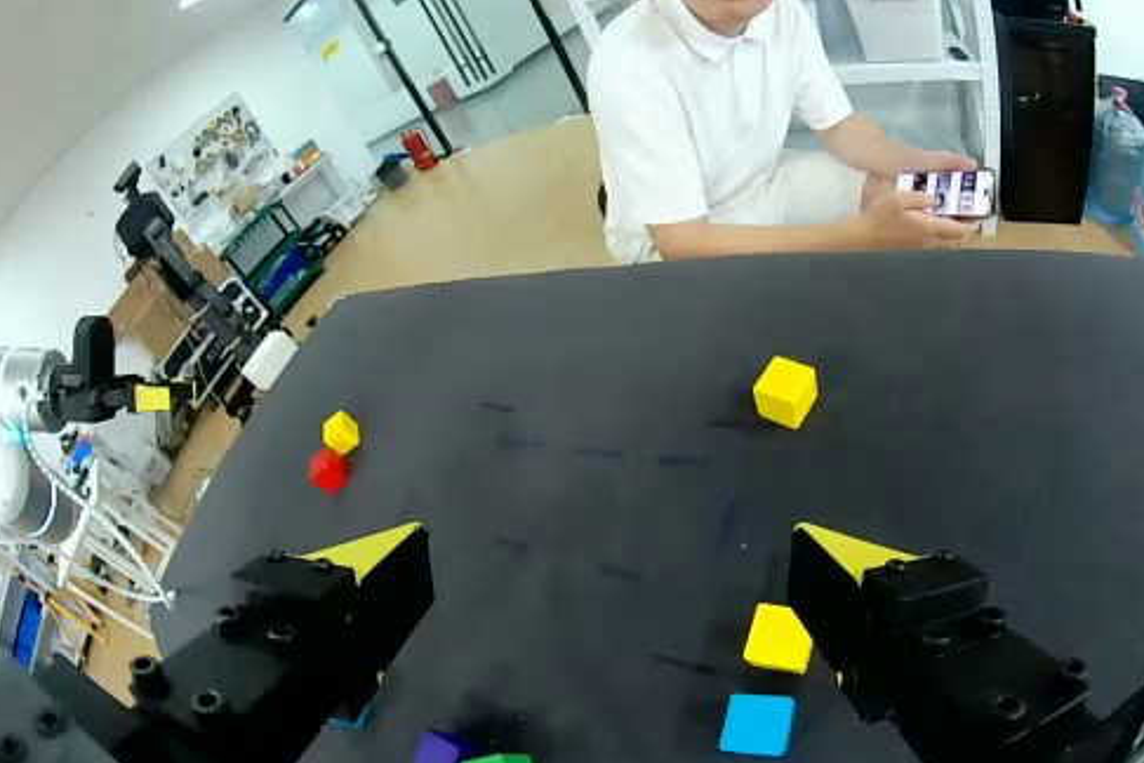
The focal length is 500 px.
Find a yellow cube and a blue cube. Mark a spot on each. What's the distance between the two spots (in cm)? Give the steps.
Yellow cube: pixel (787, 385), depth ~ 29.8 cm
Blue cube: pixel (756, 728), depth ~ 17.1 cm
Gap across the image ~ 15.5 cm
Depth gap = 29.8 - 17.1 = 12.7 cm
Straight-line distance = sqrt(gap across the image**2 + depth gap**2) = sqrt(15.5**2 + 12.7**2) = 20.0 cm
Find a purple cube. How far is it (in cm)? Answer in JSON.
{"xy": [436, 761], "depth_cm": 19.7}
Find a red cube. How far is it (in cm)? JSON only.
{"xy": [326, 469], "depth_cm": 42.7}
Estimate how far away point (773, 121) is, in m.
0.75
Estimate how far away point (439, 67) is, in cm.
355.2
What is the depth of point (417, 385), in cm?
50.3
